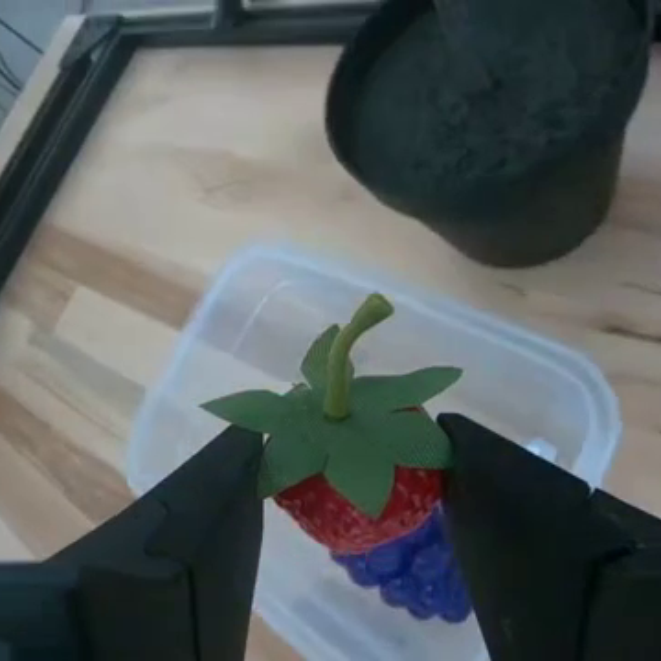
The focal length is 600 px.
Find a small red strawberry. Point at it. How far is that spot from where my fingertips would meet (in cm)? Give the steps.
Where the fingertips would meet: at (351, 435), depth ≈ 10.9 cm
Small red strawberry: at (355, 465), depth ≈ 9.4 cm
Forward = object depth − fingertip depth = 9.4 − 10.9 = -1.5 cm
Right of the fingertips ≈ -0.1 cm
Down from the fingertips ≈ 0.2 cm
Distance = √(forward² + right² + down²) = √((-1.5)² + (-0.1)² + 0.2²) = 1.5 cm
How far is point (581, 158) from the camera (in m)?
0.198
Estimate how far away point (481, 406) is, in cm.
27.2
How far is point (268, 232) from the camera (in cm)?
38.3
